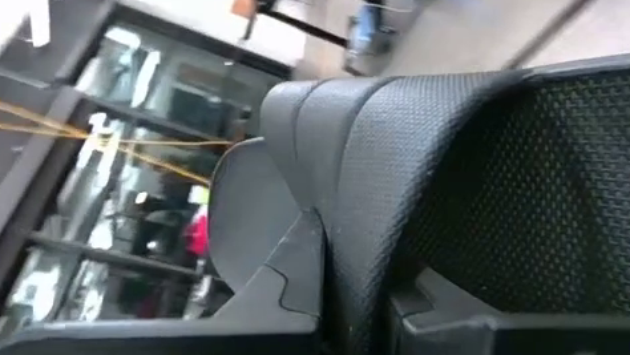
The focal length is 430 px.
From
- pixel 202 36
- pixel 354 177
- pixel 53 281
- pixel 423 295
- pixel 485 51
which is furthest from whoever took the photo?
pixel 202 36

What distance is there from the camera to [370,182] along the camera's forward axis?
8.2 centimetres

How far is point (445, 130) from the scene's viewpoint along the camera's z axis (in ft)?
0.235

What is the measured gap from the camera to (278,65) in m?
4.634

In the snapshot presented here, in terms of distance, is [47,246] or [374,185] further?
[47,246]

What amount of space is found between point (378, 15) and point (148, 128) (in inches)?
91.16

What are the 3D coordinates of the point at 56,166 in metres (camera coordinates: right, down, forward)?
(-2.187, -0.090, 3.528)

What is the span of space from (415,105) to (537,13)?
2.113 m

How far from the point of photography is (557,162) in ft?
0.303

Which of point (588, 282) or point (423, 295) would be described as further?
point (588, 282)

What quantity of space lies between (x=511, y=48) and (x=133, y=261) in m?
3.168

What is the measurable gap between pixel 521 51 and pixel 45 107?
11.906 feet

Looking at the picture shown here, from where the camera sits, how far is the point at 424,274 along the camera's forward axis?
0.073 m

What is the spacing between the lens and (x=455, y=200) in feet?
0.320

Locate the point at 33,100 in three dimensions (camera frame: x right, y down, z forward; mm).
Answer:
(-2409, -660, 3530)

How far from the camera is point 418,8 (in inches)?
116.36

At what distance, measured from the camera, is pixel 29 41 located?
3620mm

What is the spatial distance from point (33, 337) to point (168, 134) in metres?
4.251

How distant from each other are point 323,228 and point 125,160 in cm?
411.3

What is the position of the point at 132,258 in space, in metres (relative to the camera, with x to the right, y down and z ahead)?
(-1.537, 0.678, 3.580)

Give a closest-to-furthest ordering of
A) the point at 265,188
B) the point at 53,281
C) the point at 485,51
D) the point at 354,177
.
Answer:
the point at 354,177
the point at 265,188
the point at 485,51
the point at 53,281

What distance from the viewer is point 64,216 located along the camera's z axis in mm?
3524

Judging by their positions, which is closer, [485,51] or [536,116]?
[536,116]
